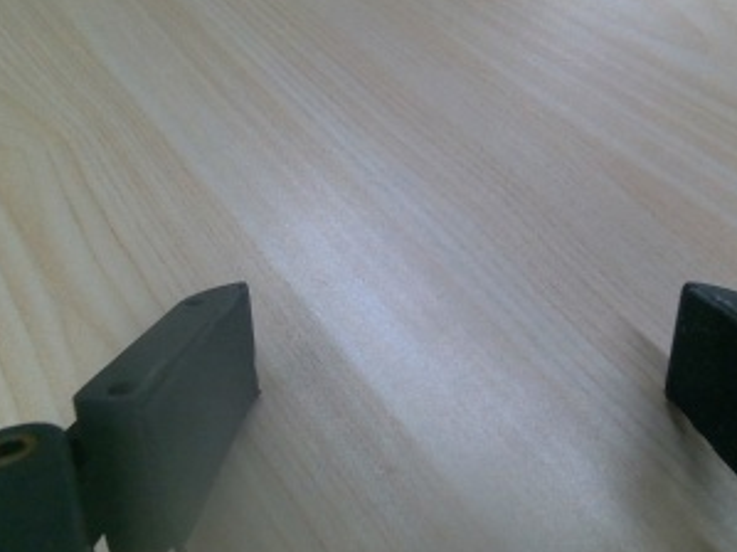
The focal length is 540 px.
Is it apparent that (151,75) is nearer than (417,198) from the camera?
No

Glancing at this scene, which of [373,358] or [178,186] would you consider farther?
[178,186]

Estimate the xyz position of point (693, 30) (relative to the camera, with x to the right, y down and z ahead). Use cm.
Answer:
(9.4, -7.1, 14.7)

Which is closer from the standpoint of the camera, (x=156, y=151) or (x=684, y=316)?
(x=684, y=316)

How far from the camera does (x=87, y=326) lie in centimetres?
11.6

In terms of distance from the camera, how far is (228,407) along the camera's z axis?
3.25 inches

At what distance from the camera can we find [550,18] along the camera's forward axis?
0.154 meters

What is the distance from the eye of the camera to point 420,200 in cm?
12.5

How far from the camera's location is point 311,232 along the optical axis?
0.123 metres

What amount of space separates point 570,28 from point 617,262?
0.079m

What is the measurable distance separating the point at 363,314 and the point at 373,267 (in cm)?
1.1

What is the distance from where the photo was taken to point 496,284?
0.369 feet

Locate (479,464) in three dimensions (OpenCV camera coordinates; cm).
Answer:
(2.0, 3.4, 9.5)

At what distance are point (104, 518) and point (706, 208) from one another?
0.128 meters

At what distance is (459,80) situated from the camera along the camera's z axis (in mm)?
144

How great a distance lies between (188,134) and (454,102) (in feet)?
0.226

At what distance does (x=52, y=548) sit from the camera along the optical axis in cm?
4.9

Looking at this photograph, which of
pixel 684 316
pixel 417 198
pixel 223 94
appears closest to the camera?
pixel 684 316

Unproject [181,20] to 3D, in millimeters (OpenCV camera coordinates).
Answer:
(-55, -76, 164)

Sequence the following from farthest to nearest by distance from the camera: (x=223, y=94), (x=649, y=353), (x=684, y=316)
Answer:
(x=223, y=94) → (x=649, y=353) → (x=684, y=316)

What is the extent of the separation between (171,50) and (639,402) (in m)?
0.152

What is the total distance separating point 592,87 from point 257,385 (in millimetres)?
113

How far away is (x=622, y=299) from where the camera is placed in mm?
108
